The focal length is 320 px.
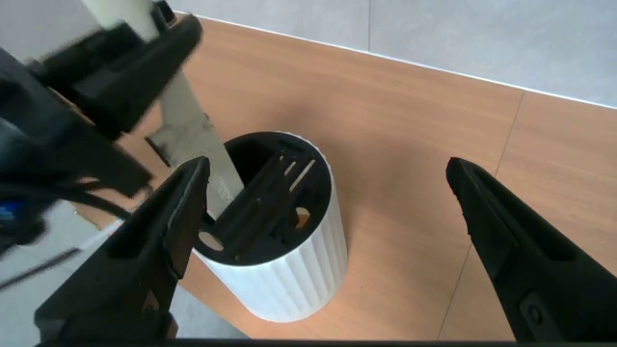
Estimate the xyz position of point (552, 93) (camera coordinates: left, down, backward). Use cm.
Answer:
(-42.5, -13.5, -54.2)

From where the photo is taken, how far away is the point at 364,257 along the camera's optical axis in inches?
17.68

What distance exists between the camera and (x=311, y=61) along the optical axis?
2.371 ft

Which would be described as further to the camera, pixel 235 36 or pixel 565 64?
pixel 235 36

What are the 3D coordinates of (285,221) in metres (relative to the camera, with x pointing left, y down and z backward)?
(0.019, 0.044, -0.286)

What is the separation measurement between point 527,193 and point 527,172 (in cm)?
4.2

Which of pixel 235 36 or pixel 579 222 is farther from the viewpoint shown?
pixel 235 36

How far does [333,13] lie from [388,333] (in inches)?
23.45

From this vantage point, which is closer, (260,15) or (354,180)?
(354,180)

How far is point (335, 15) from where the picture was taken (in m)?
0.658

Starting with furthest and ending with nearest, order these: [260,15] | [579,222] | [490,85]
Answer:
[260,15], [490,85], [579,222]

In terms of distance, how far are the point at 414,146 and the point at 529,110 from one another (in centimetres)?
21.0

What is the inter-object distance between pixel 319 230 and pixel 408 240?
0.735 feet

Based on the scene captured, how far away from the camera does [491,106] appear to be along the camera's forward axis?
56.0 cm

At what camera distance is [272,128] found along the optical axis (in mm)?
631

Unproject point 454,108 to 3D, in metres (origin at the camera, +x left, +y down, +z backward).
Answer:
(-0.270, -0.117, -0.577)

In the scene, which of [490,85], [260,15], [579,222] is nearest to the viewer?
[579,222]

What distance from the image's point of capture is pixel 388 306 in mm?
407

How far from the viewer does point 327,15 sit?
668 mm

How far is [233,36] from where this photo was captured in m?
0.838

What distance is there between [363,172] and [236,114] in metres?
0.308

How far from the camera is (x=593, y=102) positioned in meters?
0.520

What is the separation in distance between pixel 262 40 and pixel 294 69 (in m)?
0.149
